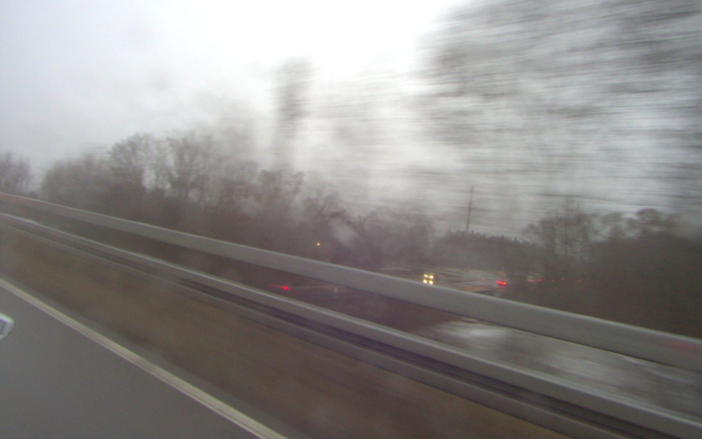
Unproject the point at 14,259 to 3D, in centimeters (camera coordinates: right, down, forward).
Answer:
(-672, 57, 718)

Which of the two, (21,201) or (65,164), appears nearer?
(21,201)

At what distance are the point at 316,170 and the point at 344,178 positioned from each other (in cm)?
70

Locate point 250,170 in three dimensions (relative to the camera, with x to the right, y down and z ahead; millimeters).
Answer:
(-3294, -1815, 11607)

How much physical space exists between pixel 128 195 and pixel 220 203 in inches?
150

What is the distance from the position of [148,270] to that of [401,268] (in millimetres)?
3988

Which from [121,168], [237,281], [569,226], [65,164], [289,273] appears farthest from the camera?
[65,164]

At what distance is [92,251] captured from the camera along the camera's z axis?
5766mm

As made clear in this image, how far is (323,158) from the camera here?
7.43 m

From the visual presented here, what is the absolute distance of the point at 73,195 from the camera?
13.5m

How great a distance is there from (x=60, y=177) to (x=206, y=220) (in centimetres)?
740

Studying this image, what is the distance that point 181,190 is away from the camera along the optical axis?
35.8ft

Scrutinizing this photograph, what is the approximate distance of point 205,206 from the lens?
30.9 ft

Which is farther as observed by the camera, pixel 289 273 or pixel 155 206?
pixel 155 206

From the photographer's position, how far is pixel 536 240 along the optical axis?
21.3 ft

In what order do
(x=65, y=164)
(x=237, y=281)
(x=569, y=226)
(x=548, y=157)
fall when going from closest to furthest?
(x=548, y=157) → (x=569, y=226) → (x=237, y=281) → (x=65, y=164)

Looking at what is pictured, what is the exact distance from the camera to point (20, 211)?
8.54 metres

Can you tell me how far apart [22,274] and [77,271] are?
0.81 m

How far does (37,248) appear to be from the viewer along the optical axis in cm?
779

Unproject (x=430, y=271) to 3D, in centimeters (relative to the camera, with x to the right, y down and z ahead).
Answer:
(141, 73, 650)

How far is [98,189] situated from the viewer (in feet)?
44.4

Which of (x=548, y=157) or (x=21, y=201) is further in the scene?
(x=21, y=201)

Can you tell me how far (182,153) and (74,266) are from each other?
6705mm
